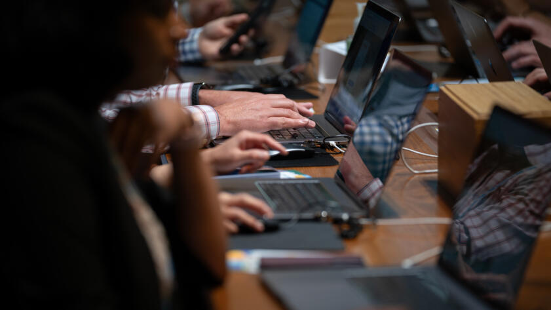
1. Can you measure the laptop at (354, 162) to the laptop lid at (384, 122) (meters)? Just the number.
0.07
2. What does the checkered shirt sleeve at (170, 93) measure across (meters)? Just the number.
0.12
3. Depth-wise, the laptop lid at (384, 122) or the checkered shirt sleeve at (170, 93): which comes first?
laptop lid
